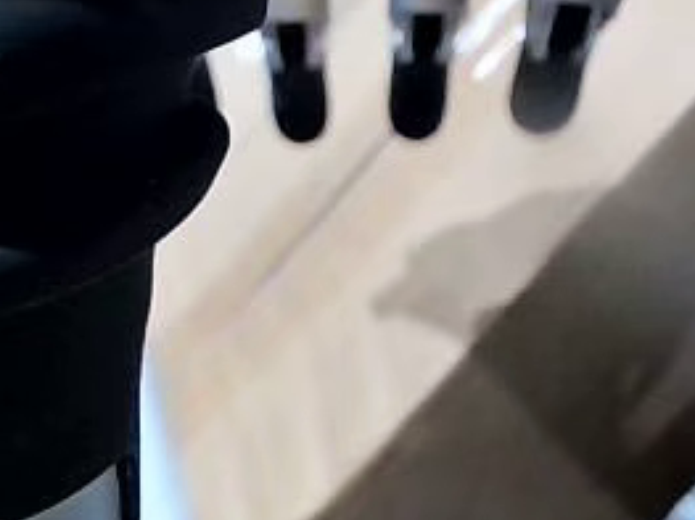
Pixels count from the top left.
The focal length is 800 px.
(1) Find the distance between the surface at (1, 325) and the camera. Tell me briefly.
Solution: 2.3 inches.
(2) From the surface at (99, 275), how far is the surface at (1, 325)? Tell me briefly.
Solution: It comes to 0.3 inches.
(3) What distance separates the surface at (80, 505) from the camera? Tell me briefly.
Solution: Approximately 2.9 inches.
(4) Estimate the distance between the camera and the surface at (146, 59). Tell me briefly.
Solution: Around 2.2 inches.
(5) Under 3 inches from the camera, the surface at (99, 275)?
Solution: Yep
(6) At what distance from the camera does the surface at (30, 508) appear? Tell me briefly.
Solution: About 2.8 inches from the camera.
